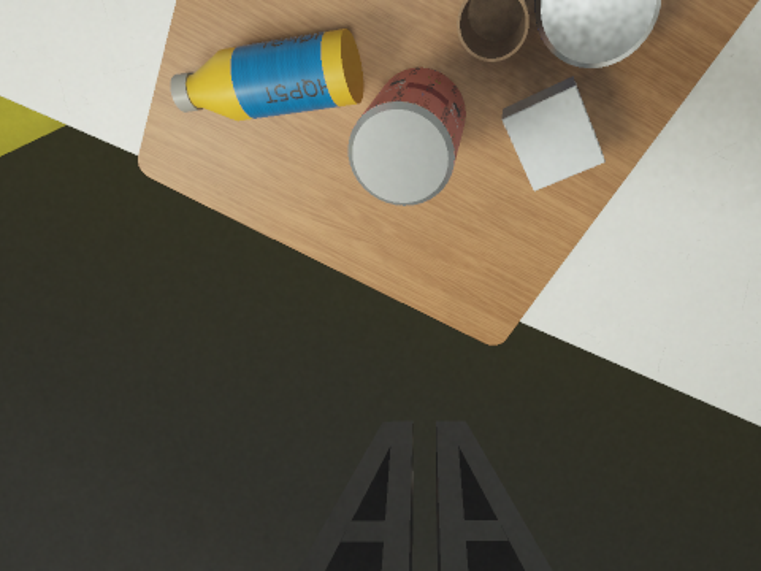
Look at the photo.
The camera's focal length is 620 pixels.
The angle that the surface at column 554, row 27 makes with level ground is 1°.
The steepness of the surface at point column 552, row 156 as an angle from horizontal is 0°.
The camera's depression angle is 57°.
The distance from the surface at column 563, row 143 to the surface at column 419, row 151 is 13 cm.
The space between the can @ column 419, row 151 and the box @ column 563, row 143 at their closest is 3 cm.
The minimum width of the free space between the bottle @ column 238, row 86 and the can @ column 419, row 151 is 1 cm.
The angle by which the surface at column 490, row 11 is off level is 0°.
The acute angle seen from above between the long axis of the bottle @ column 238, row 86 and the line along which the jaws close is 10°.
